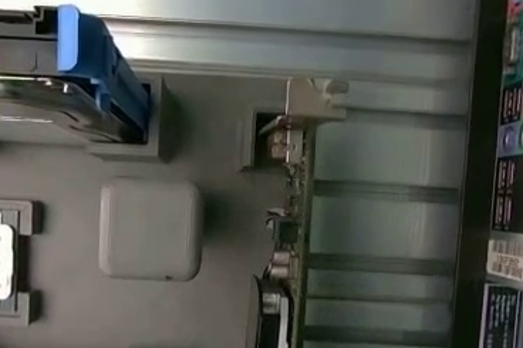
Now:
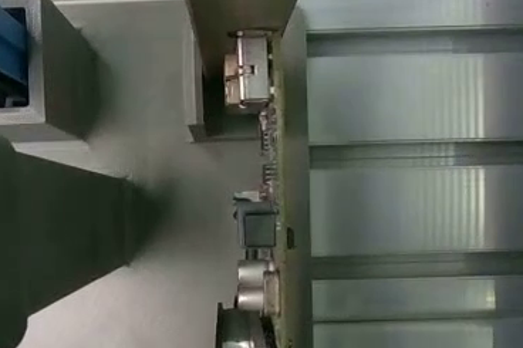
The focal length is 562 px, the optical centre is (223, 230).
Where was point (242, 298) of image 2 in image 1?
[273, 271]
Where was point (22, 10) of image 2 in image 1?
[148, 85]
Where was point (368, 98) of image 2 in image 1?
[355, 152]
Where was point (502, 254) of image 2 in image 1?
[432, 262]
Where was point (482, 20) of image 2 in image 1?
[432, 107]
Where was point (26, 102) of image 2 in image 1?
[145, 142]
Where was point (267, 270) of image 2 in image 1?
[291, 255]
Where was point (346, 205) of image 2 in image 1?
[334, 220]
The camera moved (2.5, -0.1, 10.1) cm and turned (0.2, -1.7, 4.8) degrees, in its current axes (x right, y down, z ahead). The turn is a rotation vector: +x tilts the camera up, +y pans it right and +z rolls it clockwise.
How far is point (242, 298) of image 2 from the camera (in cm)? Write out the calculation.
Match in image 1: (273, 271)
Lens distortion: small
Corrected for the turn = (273, 271) rotated by (-0.2, 1.7, -4.8) degrees = (293, 268)
Parallax in x = 293 - 242 = 51 px
Pixels from centre = 293 - 223 = 70 px
Depth = (focal length × move right - pixels from centre × move ahead) / parallax = (562 × 2.5 - 70 × 10.1) / 51 = (1405 - 707) / 51 = 698 / 51 = 13.7 cm
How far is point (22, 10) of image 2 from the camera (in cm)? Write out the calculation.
Match in image 1: (148, 85)
Lens distortion: small
Corrected for the turn = (148, 85) rotated by (-0.2, 1.7, -4.8) degrees = (153, 94)
Parallax in x = 153 - 22 = 131 px
Pixels from centre = 153 - 223 = -70 px
Depth = (focal length × move right - pixels from centre × move ahead) / parallax = (562 × 2.5 - (-70) × 10.1) / 131 = (1405 - (-707)) / 131 = 2112 / 131 = 16.1 cm
